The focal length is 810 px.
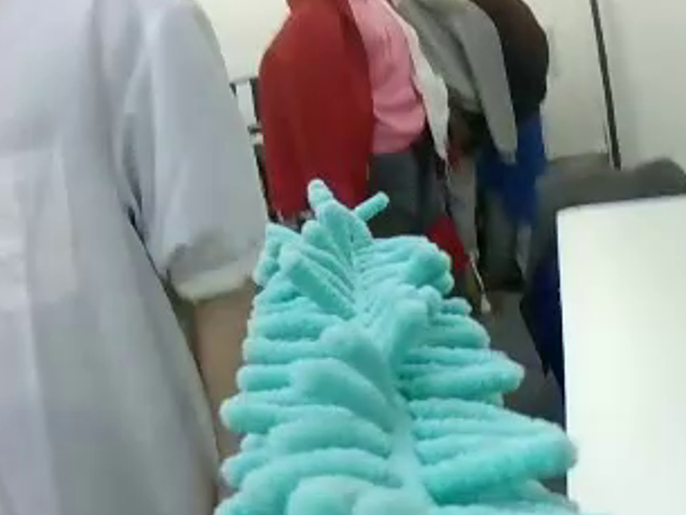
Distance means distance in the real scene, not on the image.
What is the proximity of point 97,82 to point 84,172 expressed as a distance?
7.8cm

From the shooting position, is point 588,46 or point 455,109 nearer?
point 455,109

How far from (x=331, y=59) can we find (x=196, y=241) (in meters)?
1.685

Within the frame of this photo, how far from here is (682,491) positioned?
631mm

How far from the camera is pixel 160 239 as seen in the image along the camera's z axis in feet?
2.269

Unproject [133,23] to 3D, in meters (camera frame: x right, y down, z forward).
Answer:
(-0.178, -0.204, 0.665)

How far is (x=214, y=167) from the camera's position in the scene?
0.685 meters

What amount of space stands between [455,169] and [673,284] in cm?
217.7

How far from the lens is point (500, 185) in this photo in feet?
11.212

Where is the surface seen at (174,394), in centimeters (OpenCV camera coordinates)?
(-15.8, 12.5, 73.8)

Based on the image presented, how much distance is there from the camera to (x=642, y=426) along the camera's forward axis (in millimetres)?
748

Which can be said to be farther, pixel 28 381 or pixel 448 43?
pixel 448 43

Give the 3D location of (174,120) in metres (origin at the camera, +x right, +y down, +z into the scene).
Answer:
(-0.142, -0.118, 0.671)

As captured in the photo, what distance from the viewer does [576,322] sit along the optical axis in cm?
102.9

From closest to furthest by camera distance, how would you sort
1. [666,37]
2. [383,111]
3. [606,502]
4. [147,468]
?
[606,502], [147,468], [383,111], [666,37]

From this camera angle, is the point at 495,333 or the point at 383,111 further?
the point at 495,333

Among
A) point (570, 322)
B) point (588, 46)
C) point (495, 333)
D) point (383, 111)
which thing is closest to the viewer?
point (570, 322)

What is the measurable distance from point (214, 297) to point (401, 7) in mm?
2485

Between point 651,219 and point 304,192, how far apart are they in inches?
42.49

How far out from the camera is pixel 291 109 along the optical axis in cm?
222.7

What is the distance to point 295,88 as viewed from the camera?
222.7cm

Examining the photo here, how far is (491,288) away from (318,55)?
1.605 metres

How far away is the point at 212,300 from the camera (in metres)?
0.722
